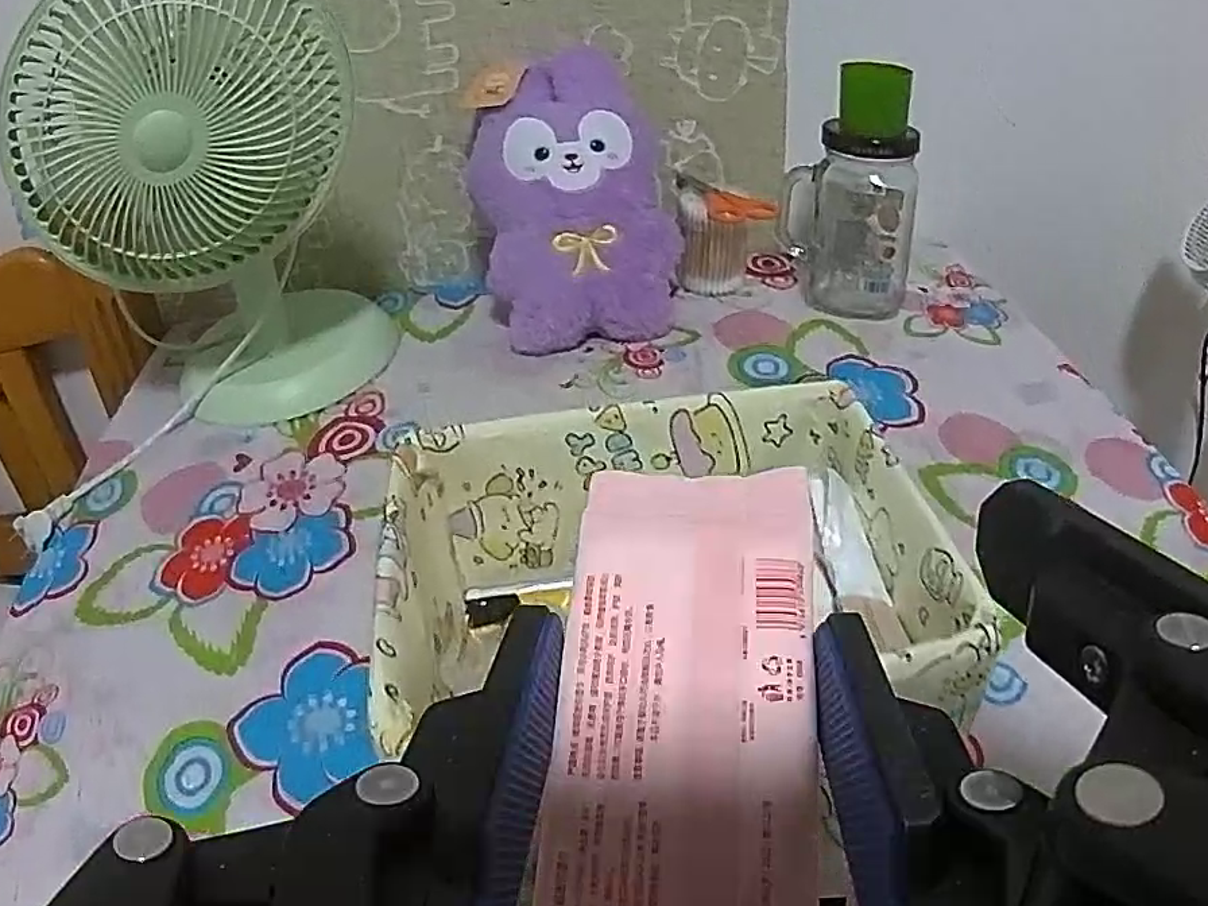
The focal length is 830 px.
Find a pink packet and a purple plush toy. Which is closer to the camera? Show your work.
Pink packet: at (681, 796), depth ~ 10.5 cm
Purple plush toy: at (561, 169), depth ~ 54.4 cm
Comparison: 10.5 < 54.4
Closer: pink packet
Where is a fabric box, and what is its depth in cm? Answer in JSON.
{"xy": [486, 504], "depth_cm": 34.4}
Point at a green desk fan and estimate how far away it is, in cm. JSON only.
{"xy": [179, 91], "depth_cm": 34.8}
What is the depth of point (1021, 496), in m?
0.107
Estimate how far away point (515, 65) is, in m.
0.577
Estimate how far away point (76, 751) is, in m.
0.286
